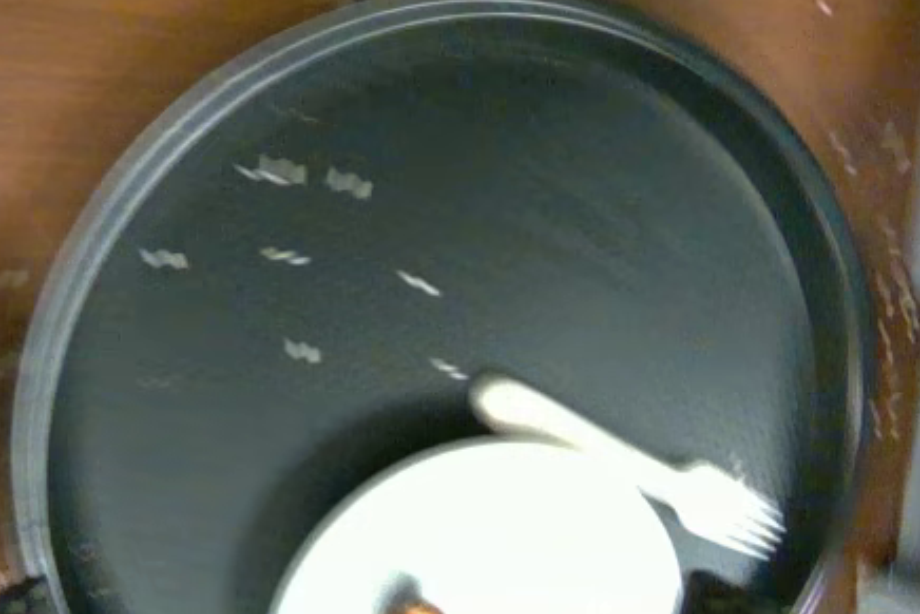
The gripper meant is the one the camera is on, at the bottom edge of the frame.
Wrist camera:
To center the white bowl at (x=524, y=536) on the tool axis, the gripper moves 2.6 inches to the right and 5.1 inches down.
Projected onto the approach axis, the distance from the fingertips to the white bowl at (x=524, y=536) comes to 6.7 inches.
